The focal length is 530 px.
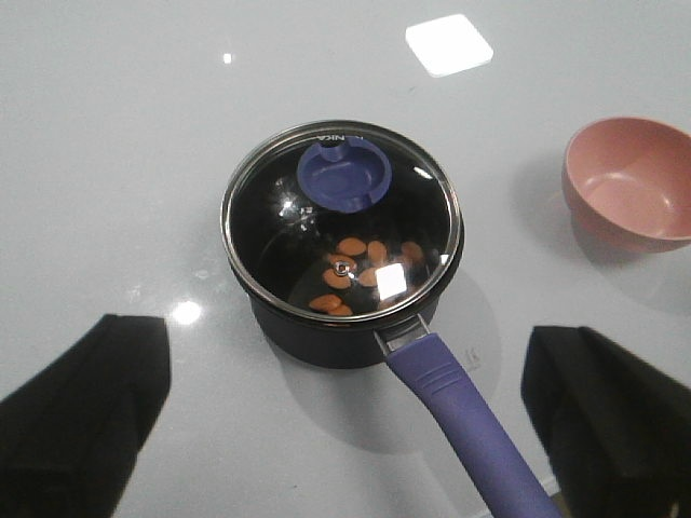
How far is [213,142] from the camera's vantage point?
54.4 cm

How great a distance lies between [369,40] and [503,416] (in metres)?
0.449

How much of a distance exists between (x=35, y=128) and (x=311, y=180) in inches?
14.81

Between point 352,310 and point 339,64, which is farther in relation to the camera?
point 339,64

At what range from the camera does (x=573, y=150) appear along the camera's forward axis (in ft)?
1.543

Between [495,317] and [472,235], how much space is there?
0.266ft

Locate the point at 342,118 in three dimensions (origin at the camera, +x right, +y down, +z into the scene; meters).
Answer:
(-0.004, -0.125, 0.565)

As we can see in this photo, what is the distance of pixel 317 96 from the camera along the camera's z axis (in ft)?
1.911

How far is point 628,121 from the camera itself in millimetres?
478

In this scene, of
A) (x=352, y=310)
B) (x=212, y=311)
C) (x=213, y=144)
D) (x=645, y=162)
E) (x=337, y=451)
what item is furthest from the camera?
(x=213, y=144)

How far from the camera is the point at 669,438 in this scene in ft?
0.248

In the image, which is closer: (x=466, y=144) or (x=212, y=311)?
(x=212, y=311)

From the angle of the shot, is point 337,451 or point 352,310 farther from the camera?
point 337,451

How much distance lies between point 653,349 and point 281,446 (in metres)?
0.297

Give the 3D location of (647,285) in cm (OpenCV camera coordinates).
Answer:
(25.5, 4.3, 45.2)

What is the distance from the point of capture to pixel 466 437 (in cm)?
28.4

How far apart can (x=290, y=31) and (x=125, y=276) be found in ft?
1.183

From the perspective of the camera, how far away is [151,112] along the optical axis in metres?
0.568

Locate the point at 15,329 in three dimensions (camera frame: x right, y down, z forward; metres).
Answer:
(-0.265, 0.076, 0.429)

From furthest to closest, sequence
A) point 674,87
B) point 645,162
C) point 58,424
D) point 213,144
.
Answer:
1. point 674,87
2. point 213,144
3. point 645,162
4. point 58,424

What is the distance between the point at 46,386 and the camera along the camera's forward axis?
8.3 cm

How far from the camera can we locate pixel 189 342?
42.3 cm

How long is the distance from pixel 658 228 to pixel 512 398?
0.208 meters
